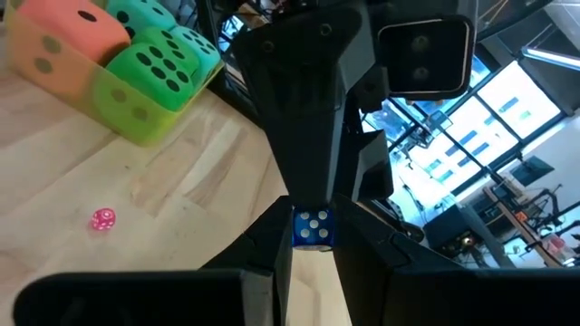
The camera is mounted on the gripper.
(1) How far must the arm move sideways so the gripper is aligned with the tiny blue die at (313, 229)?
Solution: Left by 0.2 cm
